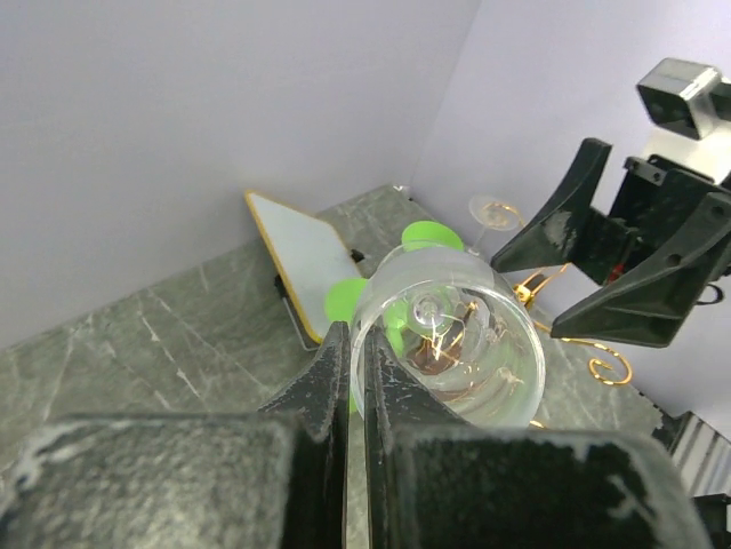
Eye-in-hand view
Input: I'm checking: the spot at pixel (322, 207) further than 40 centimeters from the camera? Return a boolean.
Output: True
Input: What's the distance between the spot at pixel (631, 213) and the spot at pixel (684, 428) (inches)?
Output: About 25.6 inches
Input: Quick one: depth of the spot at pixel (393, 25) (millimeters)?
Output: About 679 millimeters
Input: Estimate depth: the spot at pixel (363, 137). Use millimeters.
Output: About 831 millimeters
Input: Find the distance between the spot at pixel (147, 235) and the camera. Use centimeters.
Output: About 63.5 centimeters
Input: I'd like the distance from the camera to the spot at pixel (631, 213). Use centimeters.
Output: About 32.4 centimeters
